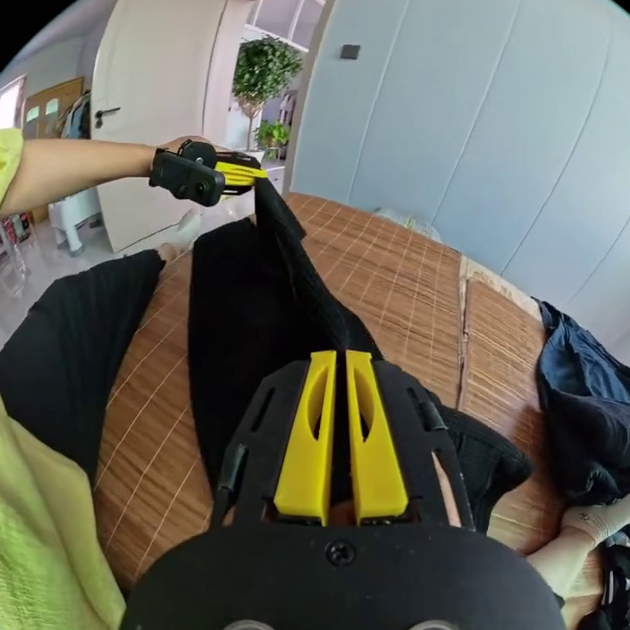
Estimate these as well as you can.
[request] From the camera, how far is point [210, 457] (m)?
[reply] 0.305 m
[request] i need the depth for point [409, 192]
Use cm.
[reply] 134.8 cm
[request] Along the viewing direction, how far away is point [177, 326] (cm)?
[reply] 47.8 cm
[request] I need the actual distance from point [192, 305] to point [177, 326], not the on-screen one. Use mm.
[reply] 56 mm
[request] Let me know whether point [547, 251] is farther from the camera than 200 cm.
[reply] no
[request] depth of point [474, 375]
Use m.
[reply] 0.498 m
